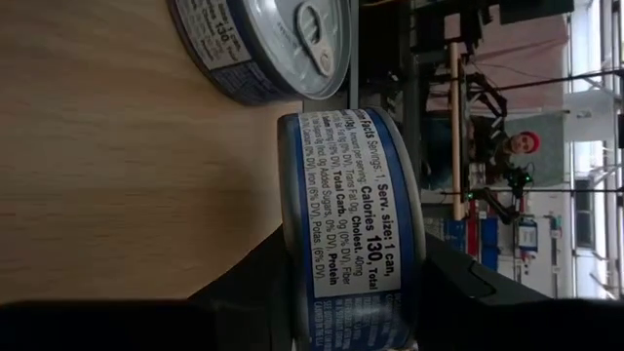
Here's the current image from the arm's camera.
How far away from the viewer does point 57,277 sit?
A: 6.9 inches
B: 3.3 inches
B
How far does point 99,253 lie from the point of view of this shot?
A: 5.6 inches
B: 2.5 inches
C: 3.7 inches
D: 1.6 inches
C
What's the distance from my viewpoint to point 448,59?
A: 90.3 inches
B: 56.5 inches
A
Point 38,205 — depth?
A: 3.2 inches
B: 5.8 inches
C: 1.0 inches
D: 1.8 inches
A
Quick one: depth of point 587,229?
A: 138.7 inches
B: 82.8 inches
A
